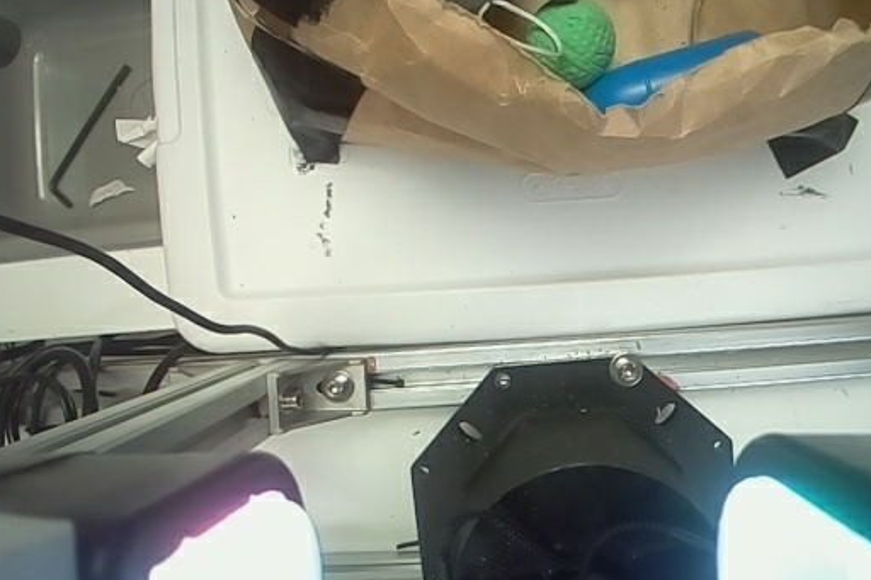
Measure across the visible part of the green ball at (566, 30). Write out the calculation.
Real size ≈ 3.9 cm
Opposite edges: (541, 9), (609, 66)
Size in the image = √((609 − 541)² + (66 − 9)²) = 89 px
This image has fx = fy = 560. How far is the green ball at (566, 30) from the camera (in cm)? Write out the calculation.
Distance from the camera = focal length × real size ÷ size in the image = 560 × 3.9 ÷ 89 = 24.5 cm
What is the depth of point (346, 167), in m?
0.30
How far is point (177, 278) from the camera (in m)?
0.32
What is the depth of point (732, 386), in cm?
28.6
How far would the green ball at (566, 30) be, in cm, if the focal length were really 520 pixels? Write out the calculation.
Distance from the camera = focal length × real size ÷ size in the image = 520 × 3.9 ÷ 89 = 22.8 cm
